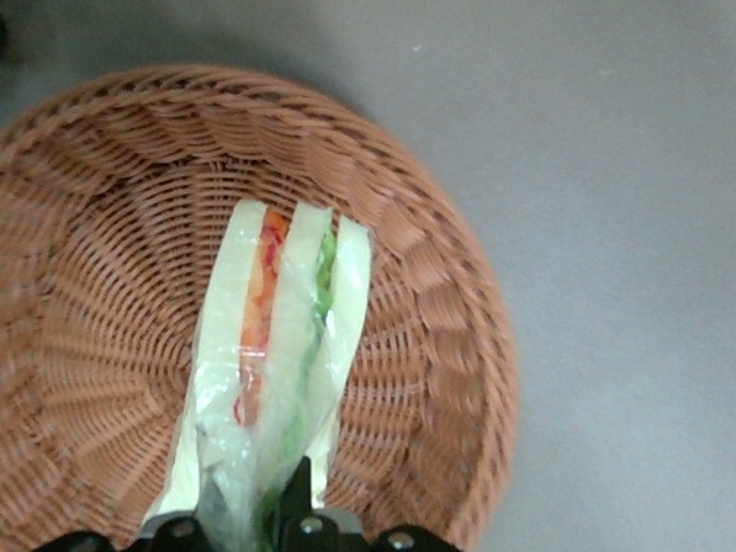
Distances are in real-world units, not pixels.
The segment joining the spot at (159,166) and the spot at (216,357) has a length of 7 inches.
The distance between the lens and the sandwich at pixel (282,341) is 6 inches.
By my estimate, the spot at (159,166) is 11 inches from the camera.
